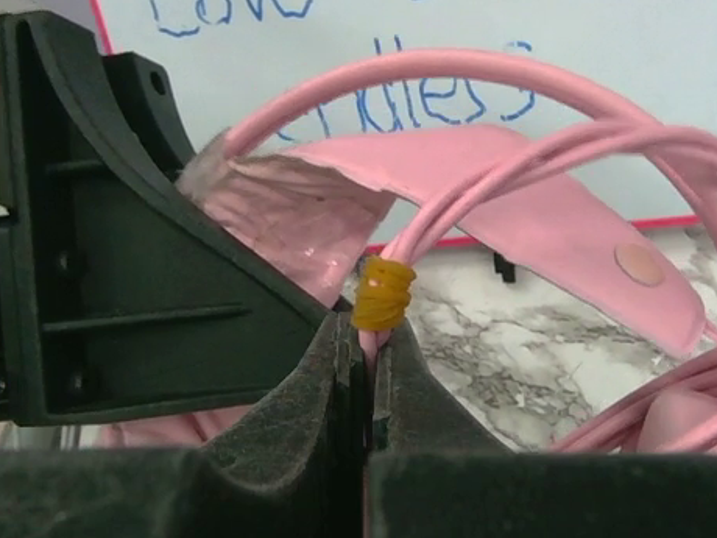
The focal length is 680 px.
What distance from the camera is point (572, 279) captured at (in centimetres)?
13.5

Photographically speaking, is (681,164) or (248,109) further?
(248,109)

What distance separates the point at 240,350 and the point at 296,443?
9.4cm

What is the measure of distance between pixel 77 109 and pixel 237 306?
0.06m

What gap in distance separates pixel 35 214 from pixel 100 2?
0.37 meters

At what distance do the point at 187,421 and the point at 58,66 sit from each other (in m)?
0.10

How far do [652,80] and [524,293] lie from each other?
0.520ft

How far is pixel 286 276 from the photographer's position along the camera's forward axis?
0.17m

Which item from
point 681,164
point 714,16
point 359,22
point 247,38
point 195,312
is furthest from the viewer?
point 247,38

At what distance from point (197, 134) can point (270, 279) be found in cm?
35.2

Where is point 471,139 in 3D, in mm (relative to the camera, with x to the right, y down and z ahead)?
(25, -28, 147)

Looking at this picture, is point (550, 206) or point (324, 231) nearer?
point (550, 206)

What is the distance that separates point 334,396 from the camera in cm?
9.7

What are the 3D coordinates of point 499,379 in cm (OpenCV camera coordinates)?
(9.2, 7.1, 43.5)

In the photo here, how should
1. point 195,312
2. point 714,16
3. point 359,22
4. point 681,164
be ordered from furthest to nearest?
point 359,22, point 714,16, point 195,312, point 681,164

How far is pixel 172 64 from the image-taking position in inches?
18.78

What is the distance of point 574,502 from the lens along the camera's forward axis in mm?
32

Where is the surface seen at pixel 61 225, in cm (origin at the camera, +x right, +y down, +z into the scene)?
(-7.4, -1.1, 17.2)

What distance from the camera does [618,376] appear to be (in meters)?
0.41

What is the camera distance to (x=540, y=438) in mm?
410

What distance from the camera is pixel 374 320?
0.12 metres

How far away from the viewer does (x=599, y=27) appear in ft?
1.24
